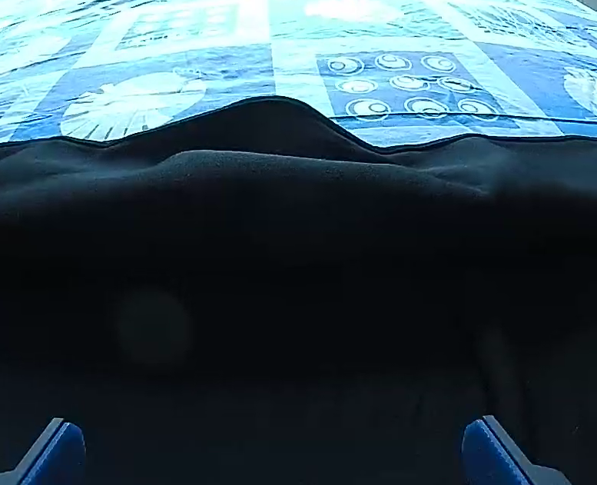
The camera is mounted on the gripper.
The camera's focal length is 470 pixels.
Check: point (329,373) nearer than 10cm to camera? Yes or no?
No.
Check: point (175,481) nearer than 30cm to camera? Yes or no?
Yes.
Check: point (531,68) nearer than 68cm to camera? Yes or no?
Yes.
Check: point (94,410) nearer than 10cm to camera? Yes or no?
No.
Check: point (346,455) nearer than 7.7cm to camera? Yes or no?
No.
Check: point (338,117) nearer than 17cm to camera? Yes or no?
No.
